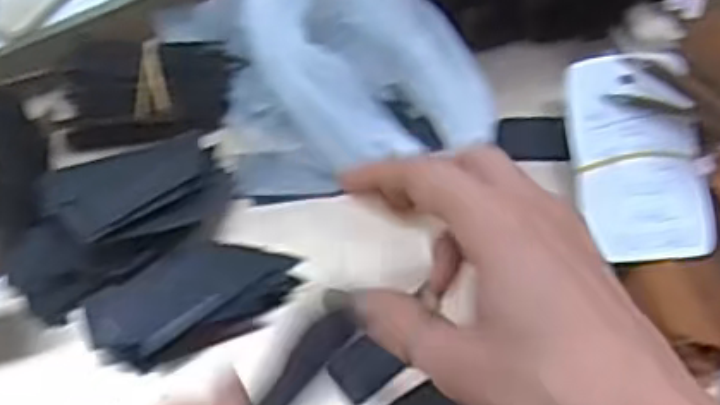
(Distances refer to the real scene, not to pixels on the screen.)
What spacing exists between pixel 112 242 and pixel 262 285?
0.212ft

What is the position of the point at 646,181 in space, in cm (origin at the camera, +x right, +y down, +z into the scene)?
(12.3, -0.9, 43.8)

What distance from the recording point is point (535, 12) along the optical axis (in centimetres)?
48.4

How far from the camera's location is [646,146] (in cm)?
44.4

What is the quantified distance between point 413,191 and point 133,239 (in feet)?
0.440

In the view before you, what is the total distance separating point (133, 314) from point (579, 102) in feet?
0.727

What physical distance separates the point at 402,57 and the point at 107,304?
0.174 metres

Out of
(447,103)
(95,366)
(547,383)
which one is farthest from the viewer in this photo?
(447,103)

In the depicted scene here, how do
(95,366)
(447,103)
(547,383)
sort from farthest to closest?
(447,103) > (95,366) > (547,383)

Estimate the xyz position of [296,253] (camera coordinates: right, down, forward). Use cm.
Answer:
(-2.8, 2.2, 43.3)

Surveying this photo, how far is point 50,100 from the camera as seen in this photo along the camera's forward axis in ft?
1.519

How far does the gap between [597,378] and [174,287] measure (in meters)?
0.178

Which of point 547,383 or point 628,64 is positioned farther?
point 628,64

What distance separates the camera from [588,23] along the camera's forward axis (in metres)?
0.502

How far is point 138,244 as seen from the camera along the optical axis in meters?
0.420

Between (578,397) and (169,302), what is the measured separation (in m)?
0.171

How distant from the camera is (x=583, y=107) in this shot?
46.2 centimetres

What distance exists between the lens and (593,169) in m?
0.447

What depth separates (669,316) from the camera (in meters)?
0.413

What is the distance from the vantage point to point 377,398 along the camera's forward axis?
40.8 centimetres

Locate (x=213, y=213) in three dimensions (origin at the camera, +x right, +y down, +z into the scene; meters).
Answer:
(-0.064, 0.005, 0.439)

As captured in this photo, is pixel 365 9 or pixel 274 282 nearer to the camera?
pixel 274 282
